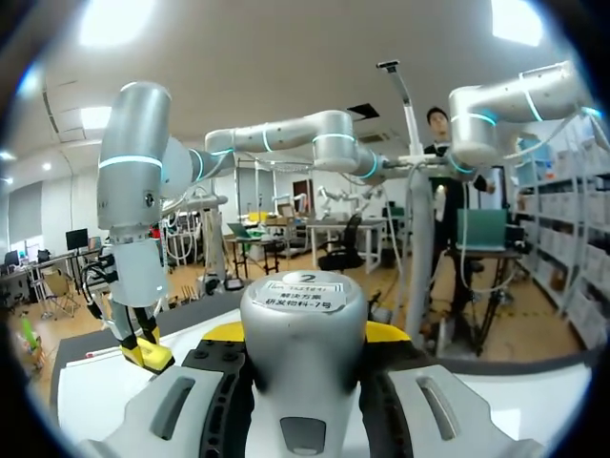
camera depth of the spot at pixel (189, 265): 386.9 cm.
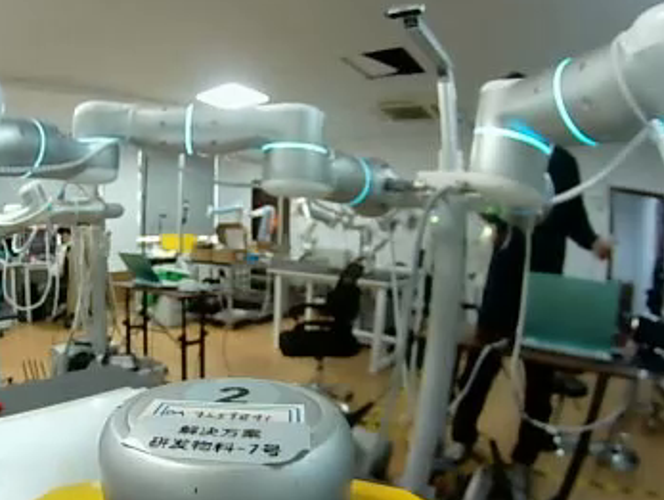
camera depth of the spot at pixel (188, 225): 496.7 cm.
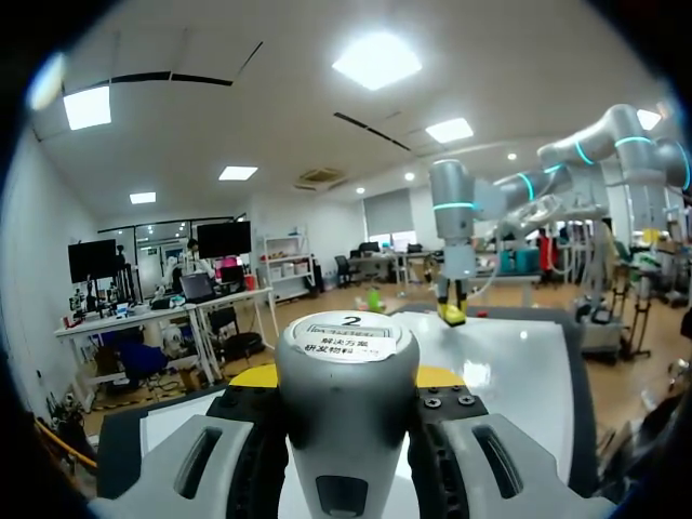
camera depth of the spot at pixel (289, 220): 523.8 cm.
